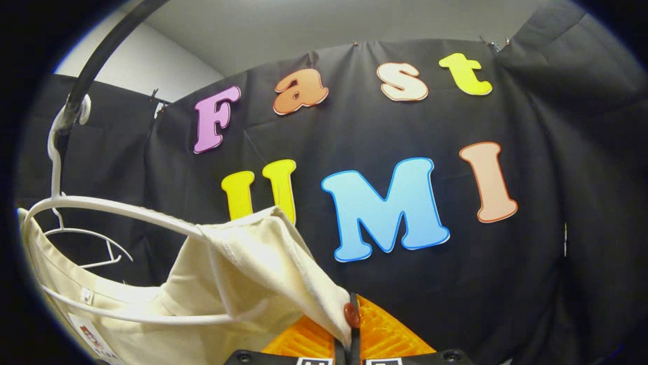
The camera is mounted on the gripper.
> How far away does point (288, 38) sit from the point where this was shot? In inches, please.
72.0in
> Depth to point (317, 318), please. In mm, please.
91mm
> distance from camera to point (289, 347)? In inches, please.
2.9in
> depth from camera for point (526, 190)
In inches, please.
22.6in
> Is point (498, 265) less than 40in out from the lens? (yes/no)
Yes
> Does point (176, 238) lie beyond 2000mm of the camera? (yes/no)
No
